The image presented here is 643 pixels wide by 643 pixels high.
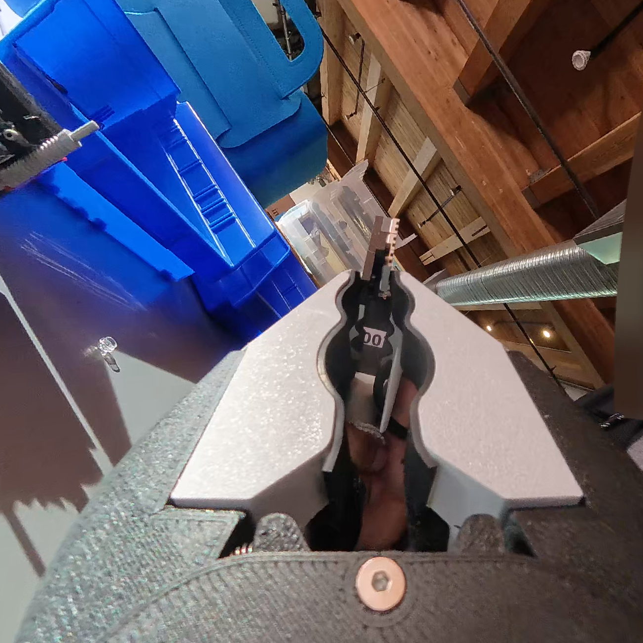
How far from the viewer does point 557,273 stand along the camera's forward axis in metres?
2.838

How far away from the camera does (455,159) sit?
3763mm

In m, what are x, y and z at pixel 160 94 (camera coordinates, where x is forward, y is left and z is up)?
(0.508, 0.186, 0.273)

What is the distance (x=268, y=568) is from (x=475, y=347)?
63 millimetres

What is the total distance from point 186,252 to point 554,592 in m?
0.329

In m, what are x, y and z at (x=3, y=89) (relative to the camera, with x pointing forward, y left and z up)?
(0.153, 0.106, 0.080)

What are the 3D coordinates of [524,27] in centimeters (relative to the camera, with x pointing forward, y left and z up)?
(272.5, -152.3, 219.0)

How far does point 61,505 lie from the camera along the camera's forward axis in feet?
0.450

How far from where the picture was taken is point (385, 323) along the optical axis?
7.34 inches

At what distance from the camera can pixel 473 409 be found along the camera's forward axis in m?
0.076

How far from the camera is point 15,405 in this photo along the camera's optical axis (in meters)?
0.148

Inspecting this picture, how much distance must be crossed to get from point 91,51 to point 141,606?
550mm

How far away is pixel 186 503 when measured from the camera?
68mm

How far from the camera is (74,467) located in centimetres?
15.1

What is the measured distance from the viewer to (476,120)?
3.719m
